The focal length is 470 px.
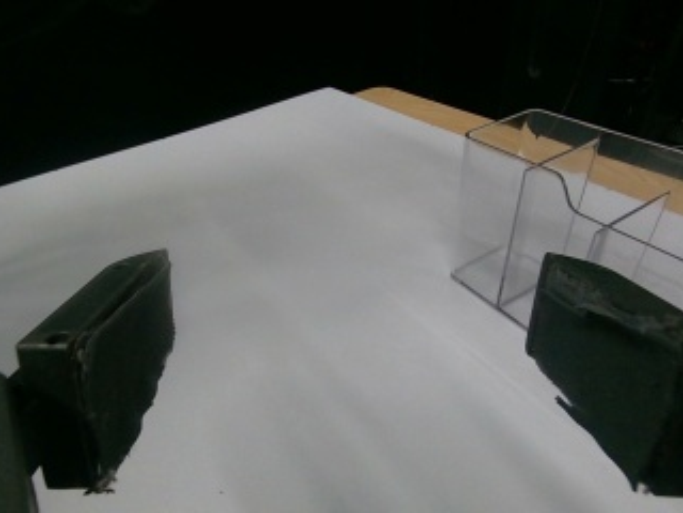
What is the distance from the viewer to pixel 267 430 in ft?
0.765

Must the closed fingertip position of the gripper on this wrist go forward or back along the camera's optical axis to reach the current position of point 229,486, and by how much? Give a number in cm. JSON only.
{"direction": "forward", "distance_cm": 9.8}

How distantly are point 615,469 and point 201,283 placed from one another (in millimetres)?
260

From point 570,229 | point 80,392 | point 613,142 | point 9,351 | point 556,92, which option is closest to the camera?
point 80,392

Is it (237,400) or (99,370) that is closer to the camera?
(99,370)

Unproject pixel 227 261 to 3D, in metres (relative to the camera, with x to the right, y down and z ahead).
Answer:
(-0.087, 0.004, 0.347)

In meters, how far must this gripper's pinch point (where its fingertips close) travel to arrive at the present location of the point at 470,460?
0.150

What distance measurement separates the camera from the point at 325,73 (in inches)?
46.35

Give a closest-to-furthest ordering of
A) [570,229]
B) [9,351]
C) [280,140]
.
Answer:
1. [570,229]
2. [9,351]
3. [280,140]

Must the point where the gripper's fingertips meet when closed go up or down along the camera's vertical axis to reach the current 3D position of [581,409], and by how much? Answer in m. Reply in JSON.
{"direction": "down", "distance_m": 0.020}

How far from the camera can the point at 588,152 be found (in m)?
0.260

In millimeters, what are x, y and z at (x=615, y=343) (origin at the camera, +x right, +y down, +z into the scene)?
(42, 13, 74)

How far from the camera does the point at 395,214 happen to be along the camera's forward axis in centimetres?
38.8

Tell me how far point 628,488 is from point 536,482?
3.7 centimetres

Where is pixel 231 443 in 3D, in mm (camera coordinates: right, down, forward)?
(-55, 93, 228)

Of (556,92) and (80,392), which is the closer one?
(80,392)

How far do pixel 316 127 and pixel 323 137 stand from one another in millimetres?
35

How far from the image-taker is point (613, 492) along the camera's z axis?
0.206m

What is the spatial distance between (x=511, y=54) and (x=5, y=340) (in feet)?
4.875

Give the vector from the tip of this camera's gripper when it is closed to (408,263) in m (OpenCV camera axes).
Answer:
(0.047, -0.001, 0.223)

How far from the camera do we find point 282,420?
23.7cm

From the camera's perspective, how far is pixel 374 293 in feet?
1.022

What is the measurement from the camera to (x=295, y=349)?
275mm

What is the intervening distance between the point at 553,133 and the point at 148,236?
308mm

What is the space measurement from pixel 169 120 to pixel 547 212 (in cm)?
94.6

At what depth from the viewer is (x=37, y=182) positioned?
473 millimetres

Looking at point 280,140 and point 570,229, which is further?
point 280,140
